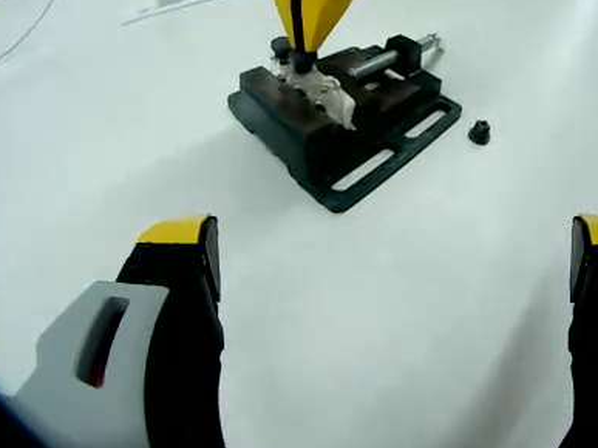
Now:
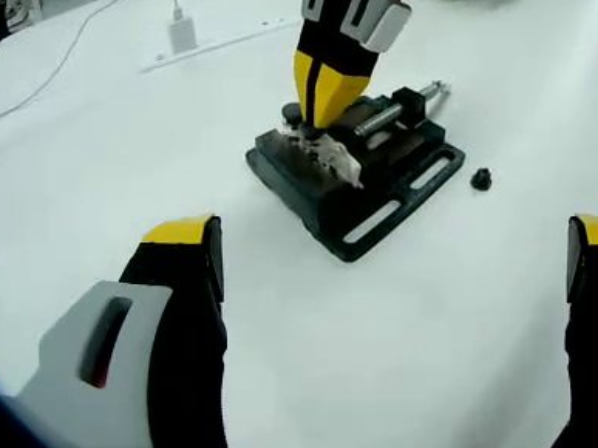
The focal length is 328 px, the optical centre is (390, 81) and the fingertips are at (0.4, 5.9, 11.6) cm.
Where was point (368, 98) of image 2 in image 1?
[358, 49]
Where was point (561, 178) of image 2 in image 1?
[559, 141]
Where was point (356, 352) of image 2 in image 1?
[346, 317]
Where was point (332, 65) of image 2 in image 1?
out of view
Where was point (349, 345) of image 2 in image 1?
[339, 308]
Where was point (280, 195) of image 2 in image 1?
[264, 140]
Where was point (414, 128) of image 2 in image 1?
[409, 77]
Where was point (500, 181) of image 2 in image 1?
[499, 136]
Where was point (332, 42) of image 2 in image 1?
out of view
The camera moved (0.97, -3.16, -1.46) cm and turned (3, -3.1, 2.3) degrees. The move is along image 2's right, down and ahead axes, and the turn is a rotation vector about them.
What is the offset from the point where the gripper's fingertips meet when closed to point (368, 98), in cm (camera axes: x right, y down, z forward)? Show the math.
Same point in image 1: (358, 49)
Lens distortion: small
Corrected for the turn = (358, 49) rotated by (-3, 3.1, -2.3) degrees = (375, 67)
Disparity in y = 67 - 98 = -31 px
Pixels from centre = 67 - 81 = -14 px
Depth = (focal length * move down - pixels from centre * move ahead) / disparity = (328 * (-3.16) - (-14) * (-1.46)) / (-31) = (-1036.48 - 20.44) / (-31) = -1056.92 / (-31) = 34.1 cm
Right of the camera = (x - centre x) * depth / focal length = (368 - 390) * 34.1 / 328 = -2.3 cm
Down from the camera = (y - centre y) * depth / focal length = (98 - 81) * 34.1 / 328 = 1.8 cm
From the fingertips = (right, down, depth) - fingertips = (-2.3, 1.8, 34.1) - (0.4, 5.9, 11.6) = (-2.7, -4.1, 22.5) cm
Between the fingers? no
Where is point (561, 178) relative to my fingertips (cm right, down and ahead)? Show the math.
Same point in image 1: (559, 141)
Lens distortion: too large to triangulate
Depth: about 27.3 cm
Right of the camera: about 16.4 cm
Down from the camera: about 9.3 cm
From the fingertips = (right, down, depth) - fingertips = (16.4, 9.3, 27.3) - (0.4, 5.9, 11.6) = (16.0, 3.4, 15.7) cm
Between the fingers? no
